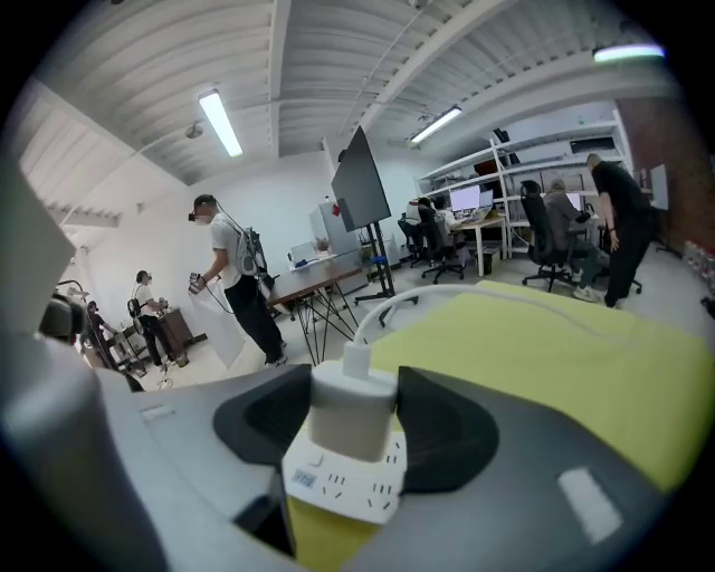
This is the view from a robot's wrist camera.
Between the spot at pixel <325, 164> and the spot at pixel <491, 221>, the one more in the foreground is the spot at pixel <491, 221>.
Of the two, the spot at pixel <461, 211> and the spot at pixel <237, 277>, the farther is the spot at pixel <461, 211>.
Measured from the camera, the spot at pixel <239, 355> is one hundred seventy-nine centimetres away.
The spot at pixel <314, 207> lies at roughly two hundred seventy-seven centimetres from the camera.
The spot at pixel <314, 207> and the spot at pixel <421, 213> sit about one hundred eighty centimetres from each other.
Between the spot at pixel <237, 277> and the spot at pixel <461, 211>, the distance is three hundred twenty-two centimetres.
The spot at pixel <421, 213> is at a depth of two hundred four centimetres.
